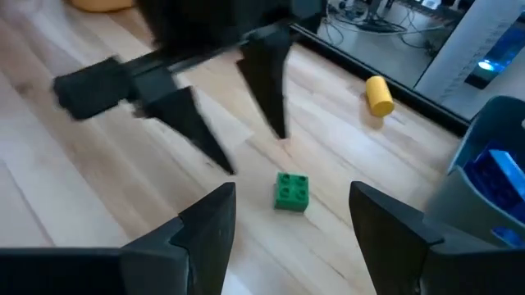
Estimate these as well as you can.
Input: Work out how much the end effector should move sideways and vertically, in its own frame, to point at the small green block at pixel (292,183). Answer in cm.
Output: Right: 1.4 centimeters / down: 7.1 centimeters
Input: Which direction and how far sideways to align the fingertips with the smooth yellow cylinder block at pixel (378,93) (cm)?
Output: Right: 14.9 centimeters
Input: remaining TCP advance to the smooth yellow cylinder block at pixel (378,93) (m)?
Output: 0.291 meters
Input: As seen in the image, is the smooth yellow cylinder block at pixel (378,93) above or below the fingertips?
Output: Above
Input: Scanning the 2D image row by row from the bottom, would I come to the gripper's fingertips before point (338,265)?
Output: No
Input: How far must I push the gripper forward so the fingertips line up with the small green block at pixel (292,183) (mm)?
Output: 142 millimeters
